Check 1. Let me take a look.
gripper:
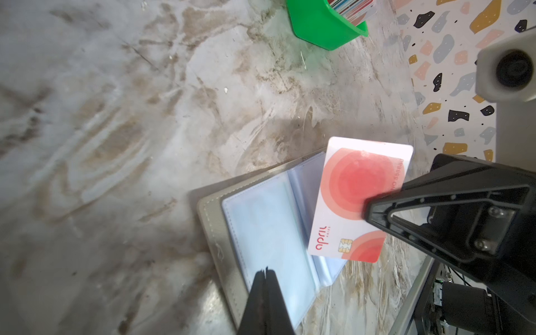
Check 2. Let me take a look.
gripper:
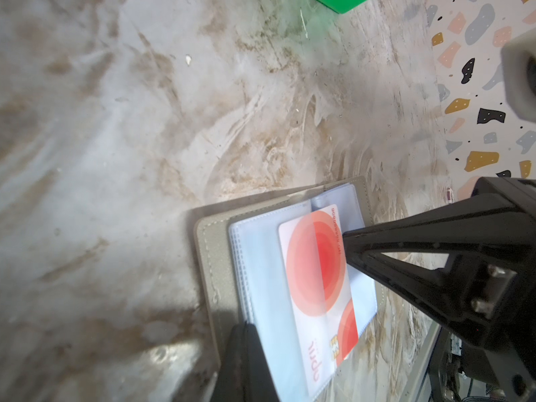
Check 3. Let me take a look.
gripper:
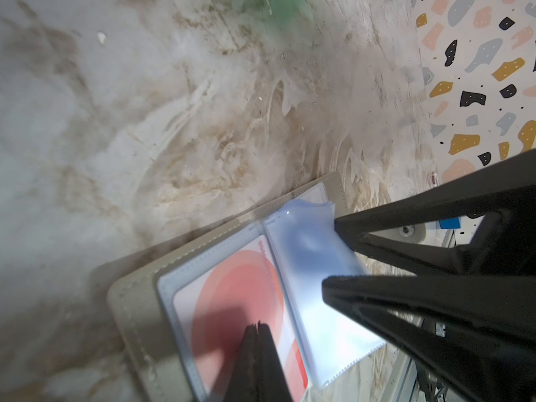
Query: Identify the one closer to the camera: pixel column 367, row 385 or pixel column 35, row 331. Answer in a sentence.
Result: Pixel column 35, row 331 is closest.
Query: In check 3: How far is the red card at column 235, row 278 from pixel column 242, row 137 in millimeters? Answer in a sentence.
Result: They're about 66 millimeters apart.
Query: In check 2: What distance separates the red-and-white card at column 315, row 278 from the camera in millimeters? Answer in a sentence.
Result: It's about 126 millimeters away.
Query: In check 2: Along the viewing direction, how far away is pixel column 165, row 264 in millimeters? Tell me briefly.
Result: 80 millimeters.
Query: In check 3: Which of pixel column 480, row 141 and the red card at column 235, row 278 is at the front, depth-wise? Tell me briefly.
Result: The red card at column 235, row 278, it seems.
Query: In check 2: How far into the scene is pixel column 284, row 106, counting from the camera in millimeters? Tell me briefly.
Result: Maybe 143 millimeters.
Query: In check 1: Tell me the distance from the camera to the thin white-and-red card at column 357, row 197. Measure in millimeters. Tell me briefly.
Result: About 131 millimeters from the camera.
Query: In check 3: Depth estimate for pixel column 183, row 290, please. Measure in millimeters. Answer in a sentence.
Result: Its depth is about 84 millimeters.
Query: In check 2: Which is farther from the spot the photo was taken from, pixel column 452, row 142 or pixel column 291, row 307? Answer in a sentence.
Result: Pixel column 452, row 142 lies farther out.
